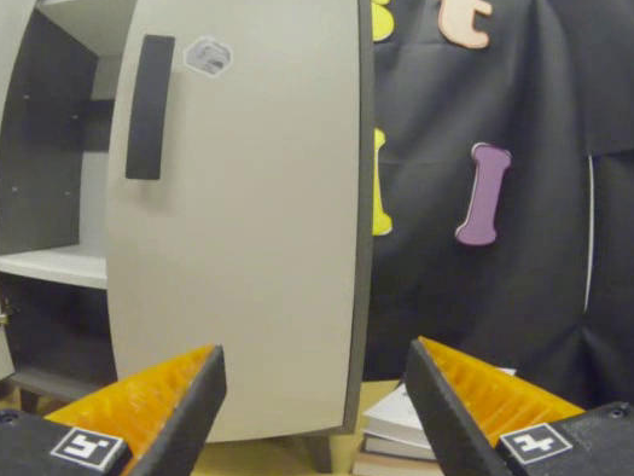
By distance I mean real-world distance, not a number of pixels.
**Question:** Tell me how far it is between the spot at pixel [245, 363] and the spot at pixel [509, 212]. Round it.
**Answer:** The direct distance between the spot at pixel [245, 363] and the spot at pixel [509, 212] works out to 81 centimeters.

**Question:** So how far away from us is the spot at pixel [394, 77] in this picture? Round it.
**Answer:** The spot at pixel [394, 77] sits 88 centimeters from the camera.

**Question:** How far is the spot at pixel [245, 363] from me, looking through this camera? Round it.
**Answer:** Relative to the camera, the spot at pixel [245, 363] sits at a depth of 39 centimeters.

